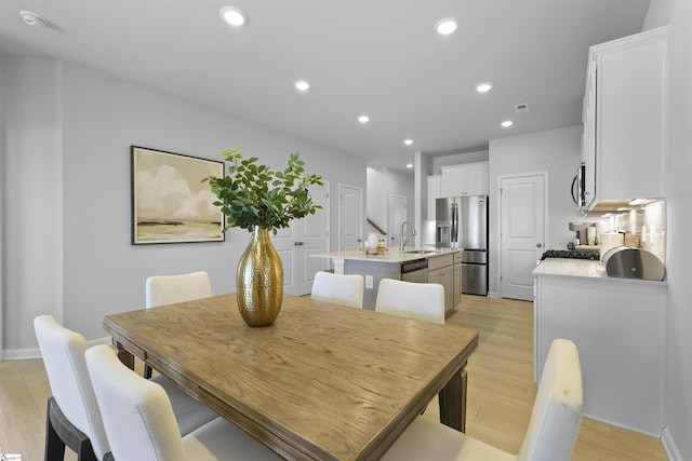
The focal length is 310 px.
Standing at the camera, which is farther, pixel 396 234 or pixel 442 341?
pixel 396 234

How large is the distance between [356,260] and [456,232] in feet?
9.29

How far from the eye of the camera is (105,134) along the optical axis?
296 centimetres

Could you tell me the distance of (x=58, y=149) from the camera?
2.71m

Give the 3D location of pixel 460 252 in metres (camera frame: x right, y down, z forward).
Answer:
(1.60, 0.30, 4.30)

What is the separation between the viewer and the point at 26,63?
8.75 ft

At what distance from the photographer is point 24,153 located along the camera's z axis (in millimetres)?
2670

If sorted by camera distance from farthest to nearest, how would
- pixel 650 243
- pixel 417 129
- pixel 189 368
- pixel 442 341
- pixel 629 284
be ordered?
pixel 417 129 > pixel 650 243 > pixel 629 284 > pixel 442 341 > pixel 189 368

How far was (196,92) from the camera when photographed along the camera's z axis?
11.1 ft

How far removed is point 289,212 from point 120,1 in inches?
78.9

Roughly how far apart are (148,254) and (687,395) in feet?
13.5

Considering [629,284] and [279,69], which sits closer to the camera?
[629,284]

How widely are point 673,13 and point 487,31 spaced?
1.04 m

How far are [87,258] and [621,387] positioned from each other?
13.8 ft

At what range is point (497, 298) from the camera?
497 cm

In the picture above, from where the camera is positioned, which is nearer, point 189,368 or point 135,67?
point 189,368

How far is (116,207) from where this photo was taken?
3.03 meters

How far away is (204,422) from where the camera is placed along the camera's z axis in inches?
46.9

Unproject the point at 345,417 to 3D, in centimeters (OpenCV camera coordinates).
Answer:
(0, 41, 67)

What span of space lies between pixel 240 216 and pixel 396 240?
7052 mm

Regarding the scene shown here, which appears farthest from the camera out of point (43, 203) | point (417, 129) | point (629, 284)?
point (417, 129)

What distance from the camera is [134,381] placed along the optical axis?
62 cm

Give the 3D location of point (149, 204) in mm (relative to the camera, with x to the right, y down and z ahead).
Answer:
(-2089, -276, 3258)
